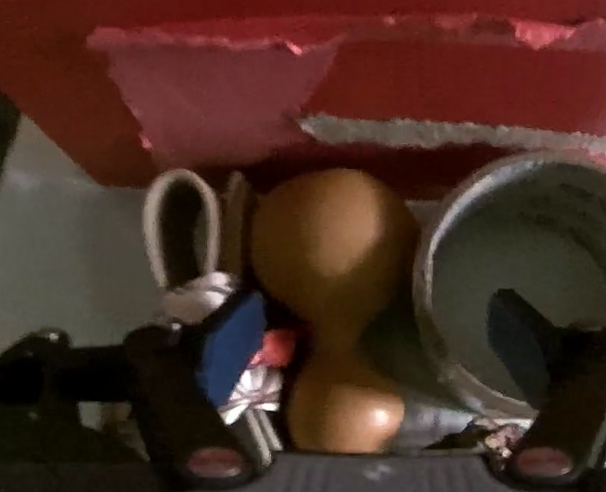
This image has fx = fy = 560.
### Does pixel [23, 150] lie farther from the camera than the open red cardboard box at pixel [425, 85]?
yes

### Estimate the distance that separates the open red cardboard box at pixel [425, 85] and pixel [263, 55]. I need it in centimeters. No need to be exact. Leave out the unit.
4

### Which one is deeper in the image, pixel [114, 163] or pixel [374, 163]?
pixel [114, 163]

### From where this photo was taken, how far away is pixel [319, 136] (centimeters)? No need to be exact. Leave out the unit.
17

### How far away from the viewer does pixel [211, 436] sit (centimeters)? No need to be exact. Leave out the unit.
7

### What is the distance between pixel [449, 220] and pixel [374, 163], measured point to point (centimeters)? No need to be exact. Leave out the unit.
4

